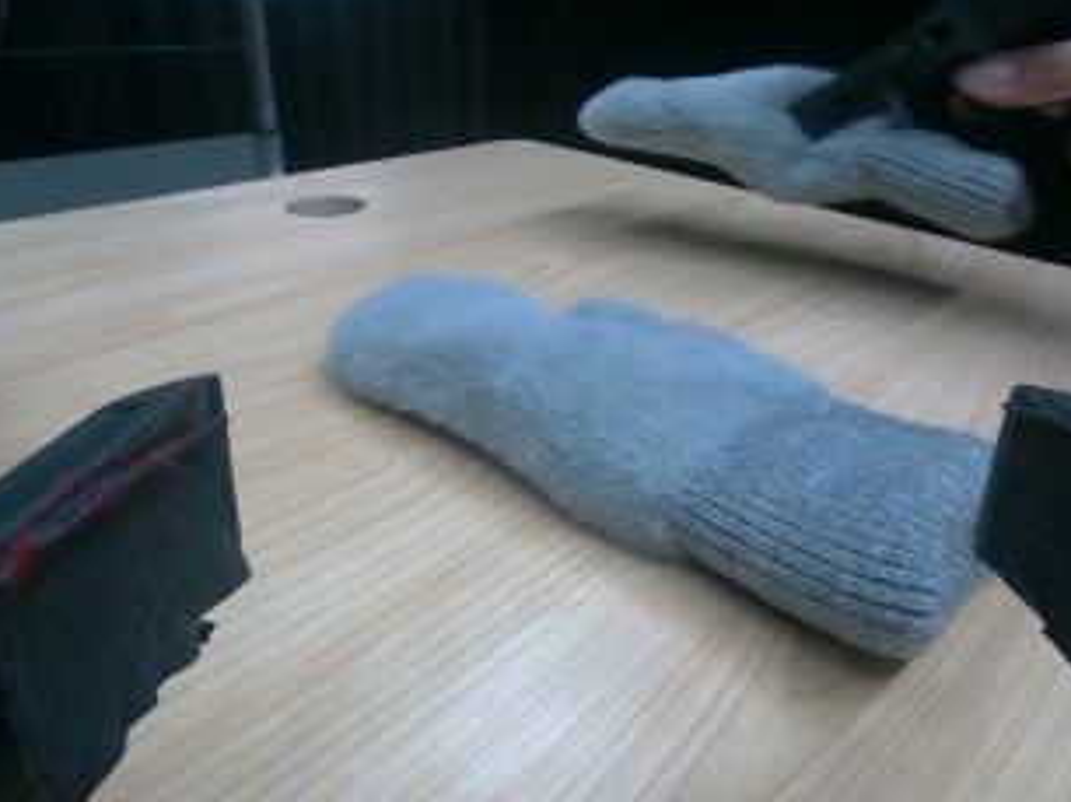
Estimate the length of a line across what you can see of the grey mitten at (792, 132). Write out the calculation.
Actual size ~ 20.4 cm
Edge pixels: (628, 79), (1031, 209)
Size in pixels = sqrt((1031 - 628)**2 + (209 - 79)**2) = 423 px
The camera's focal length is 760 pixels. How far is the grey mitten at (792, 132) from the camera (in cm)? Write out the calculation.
Depth = focal length * actual size / size in pixels = 760 * 20.4 / 423 = 36.7 cm
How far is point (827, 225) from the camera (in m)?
0.47
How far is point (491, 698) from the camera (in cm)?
15.5
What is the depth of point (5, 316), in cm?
31.5
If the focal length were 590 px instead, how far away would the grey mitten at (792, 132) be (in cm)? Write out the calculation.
Depth = focal length * actual size / size in pixels = 590 * 20.4 / 423 = 28.5 cm
